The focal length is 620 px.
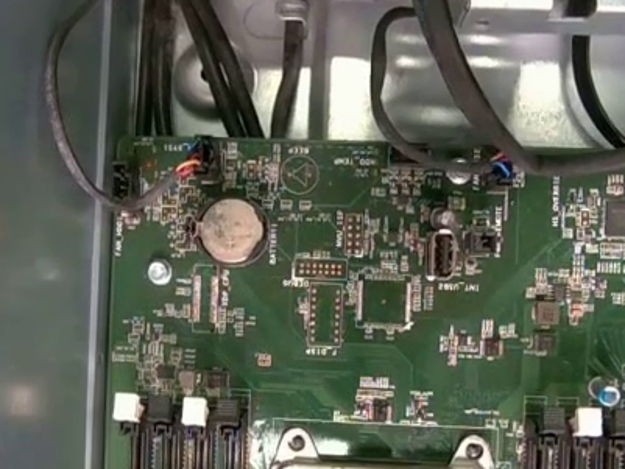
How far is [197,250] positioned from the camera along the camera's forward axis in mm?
200

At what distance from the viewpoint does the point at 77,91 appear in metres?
0.181

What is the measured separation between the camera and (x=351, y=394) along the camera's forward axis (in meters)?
0.194

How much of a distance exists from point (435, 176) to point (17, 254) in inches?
4.79

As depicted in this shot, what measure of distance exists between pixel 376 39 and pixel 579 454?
5.73 inches

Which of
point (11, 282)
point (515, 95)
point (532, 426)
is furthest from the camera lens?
point (515, 95)

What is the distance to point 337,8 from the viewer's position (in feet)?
0.706

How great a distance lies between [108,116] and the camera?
0.653 feet

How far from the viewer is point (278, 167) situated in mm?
200

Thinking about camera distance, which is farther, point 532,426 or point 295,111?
point 295,111

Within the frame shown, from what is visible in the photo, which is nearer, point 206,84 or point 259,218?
point 259,218

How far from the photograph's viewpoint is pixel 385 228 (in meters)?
0.196

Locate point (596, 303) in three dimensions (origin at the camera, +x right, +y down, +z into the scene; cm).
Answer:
(8.9, 2.2, 19.0)

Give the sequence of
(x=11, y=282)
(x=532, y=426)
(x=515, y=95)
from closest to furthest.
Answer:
(x=11, y=282) < (x=532, y=426) < (x=515, y=95)

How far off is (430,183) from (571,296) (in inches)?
2.24

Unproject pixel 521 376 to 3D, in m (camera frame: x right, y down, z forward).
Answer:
(0.066, 0.045, 0.190)

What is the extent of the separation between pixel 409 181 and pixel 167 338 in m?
0.093

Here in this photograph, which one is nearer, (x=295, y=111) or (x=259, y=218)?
(x=259, y=218)

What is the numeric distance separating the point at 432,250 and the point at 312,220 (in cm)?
4.0

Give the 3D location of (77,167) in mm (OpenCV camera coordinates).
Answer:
(-63, -18, 169)

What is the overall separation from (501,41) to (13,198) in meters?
0.159

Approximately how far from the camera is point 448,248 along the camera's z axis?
183 mm

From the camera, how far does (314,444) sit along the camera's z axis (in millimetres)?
194
